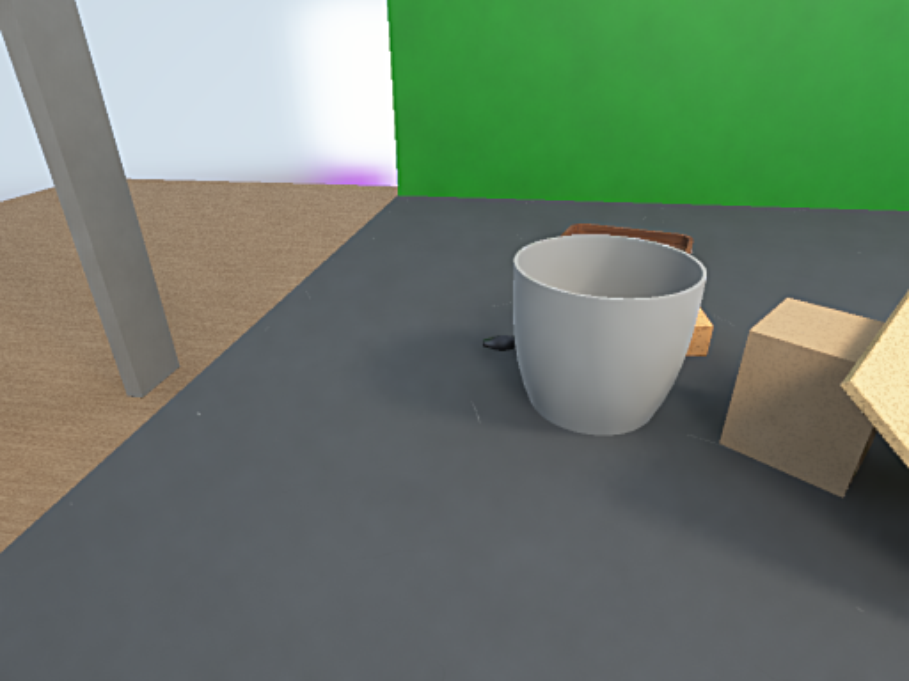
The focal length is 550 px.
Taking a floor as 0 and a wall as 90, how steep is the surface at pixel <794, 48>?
90°
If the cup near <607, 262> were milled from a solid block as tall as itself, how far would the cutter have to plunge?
7.4 cm
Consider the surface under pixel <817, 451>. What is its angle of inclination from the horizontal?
90°
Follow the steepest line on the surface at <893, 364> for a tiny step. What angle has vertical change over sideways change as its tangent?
39°
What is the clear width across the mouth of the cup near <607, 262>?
9.1 cm
